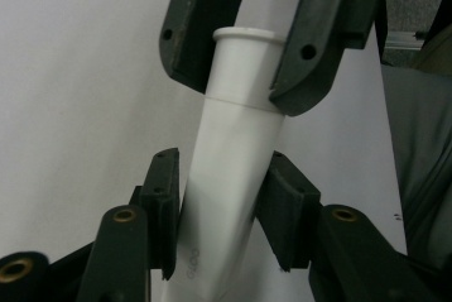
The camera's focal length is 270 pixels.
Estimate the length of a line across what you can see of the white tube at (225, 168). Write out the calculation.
Real size ≈ 2.1 cm
Edge pixels: (191, 162), (263, 176)
Apparent size = √((263 − 191)² + (176 − 162)²) = 73 px
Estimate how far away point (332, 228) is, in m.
0.06
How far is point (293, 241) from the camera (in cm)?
7.1
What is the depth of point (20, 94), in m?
0.19
